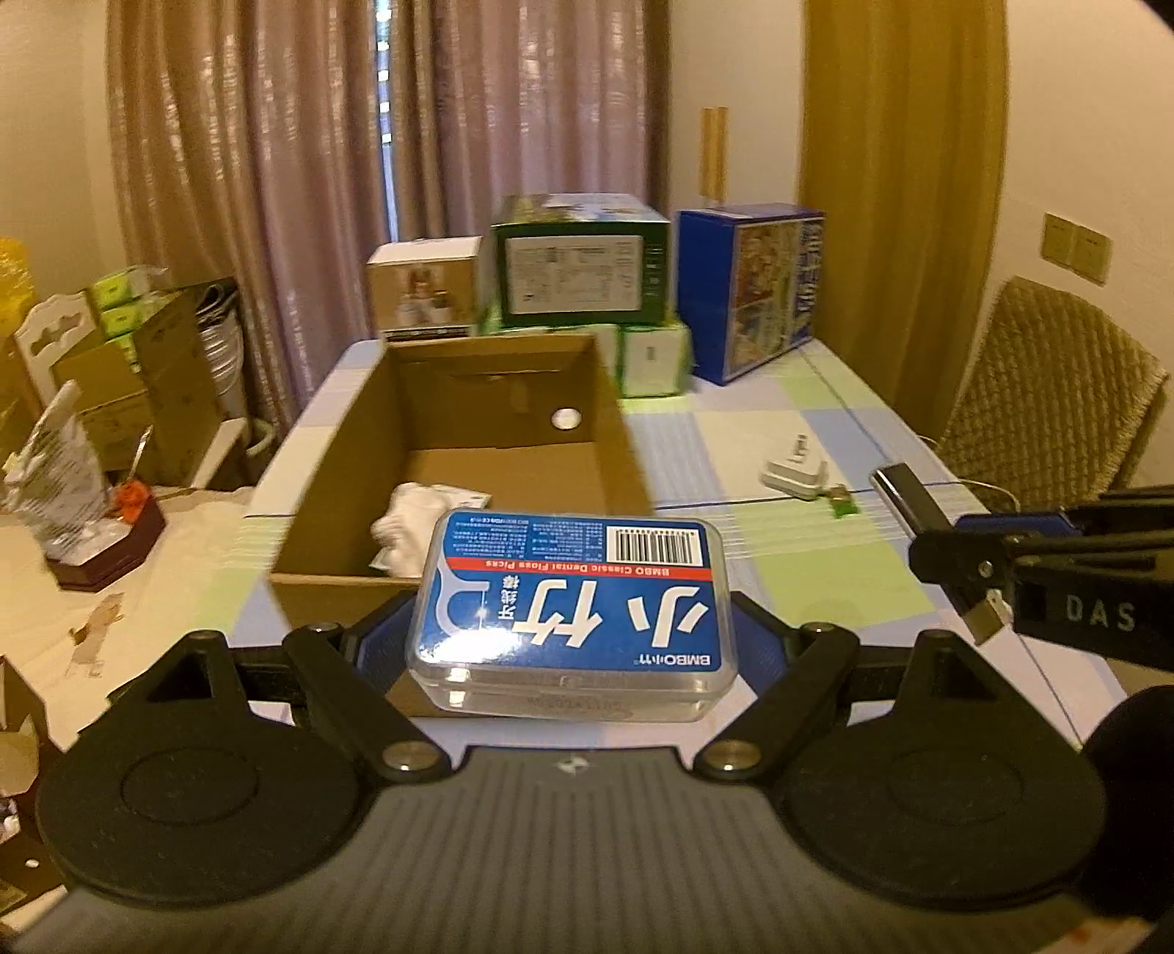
### longest dimension the blue label near 523,591
Give it in cm. Say it as you would aloud.
seven centimetres

### From the cardboard box near 577,256, how far is the carton near 462,412, in cm? Say it as you would aloud.
twenty-two centimetres

